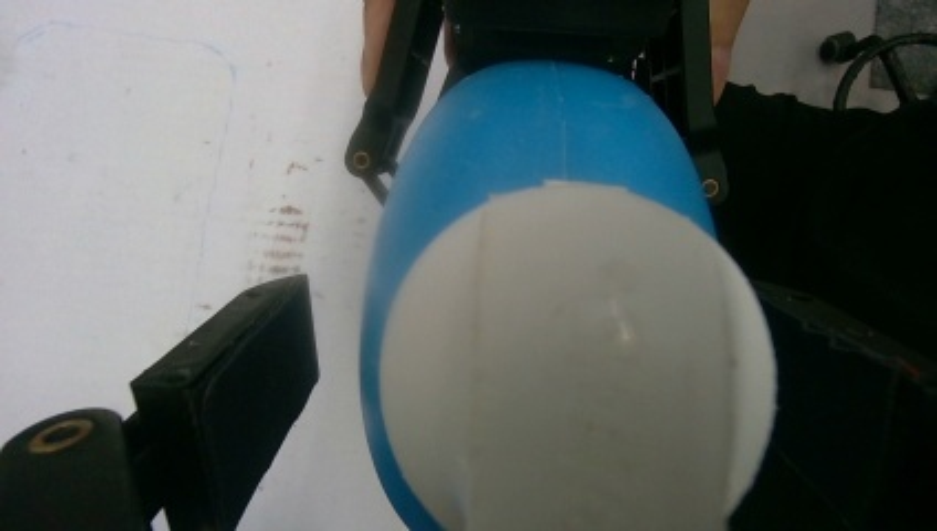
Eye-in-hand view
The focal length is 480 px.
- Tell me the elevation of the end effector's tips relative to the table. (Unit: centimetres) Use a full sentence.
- The fingertips are 24.2 centimetres off the table.
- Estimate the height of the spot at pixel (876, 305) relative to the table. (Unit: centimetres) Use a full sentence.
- Relative to the table, the height of the spot at pixel (876, 305) is 1.9 centimetres.
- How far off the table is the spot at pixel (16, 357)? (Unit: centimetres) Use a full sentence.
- The spot at pixel (16, 357) is 0.0 centimetres above the table.
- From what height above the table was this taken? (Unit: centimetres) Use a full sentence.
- The camera is 35.6 centimetres above the table.
